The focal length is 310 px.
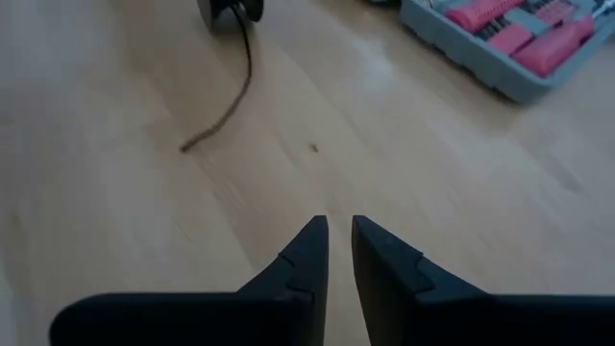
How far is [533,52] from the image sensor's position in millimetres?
202

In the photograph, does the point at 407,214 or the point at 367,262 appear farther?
the point at 407,214

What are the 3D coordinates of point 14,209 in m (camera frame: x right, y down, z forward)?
(-0.134, 0.015, 0.140)

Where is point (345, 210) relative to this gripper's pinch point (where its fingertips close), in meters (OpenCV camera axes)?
(0.007, -0.001, 0.049)

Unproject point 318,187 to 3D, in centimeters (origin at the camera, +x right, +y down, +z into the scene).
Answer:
(0.4, 0.6, 16.3)

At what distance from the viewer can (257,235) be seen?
5.76 inches

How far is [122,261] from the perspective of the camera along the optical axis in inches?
5.27

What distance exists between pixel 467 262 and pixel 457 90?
0.121 metres

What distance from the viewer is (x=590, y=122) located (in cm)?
21.2

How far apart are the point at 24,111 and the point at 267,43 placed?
0.146 m

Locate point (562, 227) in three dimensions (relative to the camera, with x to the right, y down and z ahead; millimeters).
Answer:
(136, 28, 166)

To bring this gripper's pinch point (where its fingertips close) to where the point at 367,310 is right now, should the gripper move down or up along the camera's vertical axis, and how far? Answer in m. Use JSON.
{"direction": "down", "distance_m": 0.019}

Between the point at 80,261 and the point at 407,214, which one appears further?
the point at 407,214

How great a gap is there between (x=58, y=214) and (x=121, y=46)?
0.118 metres

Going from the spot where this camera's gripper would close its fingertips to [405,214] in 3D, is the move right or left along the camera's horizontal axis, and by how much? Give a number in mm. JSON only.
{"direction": "right", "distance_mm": 38}

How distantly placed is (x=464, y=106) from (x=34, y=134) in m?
0.251

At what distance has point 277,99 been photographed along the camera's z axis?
19.1 cm

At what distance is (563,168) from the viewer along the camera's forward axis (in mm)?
188

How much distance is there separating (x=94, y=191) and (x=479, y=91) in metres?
0.240

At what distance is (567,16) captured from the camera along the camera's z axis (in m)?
0.241

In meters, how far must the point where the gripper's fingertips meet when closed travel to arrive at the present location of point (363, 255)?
0.023

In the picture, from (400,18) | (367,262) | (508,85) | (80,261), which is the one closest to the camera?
(367,262)

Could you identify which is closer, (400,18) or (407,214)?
(407,214)

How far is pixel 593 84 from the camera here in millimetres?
233

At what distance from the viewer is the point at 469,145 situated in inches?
7.45

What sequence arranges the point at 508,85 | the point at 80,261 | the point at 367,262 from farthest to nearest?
the point at 508,85 > the point at 80,261 > the point at 367,262

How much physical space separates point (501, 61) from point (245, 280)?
0.197 meters
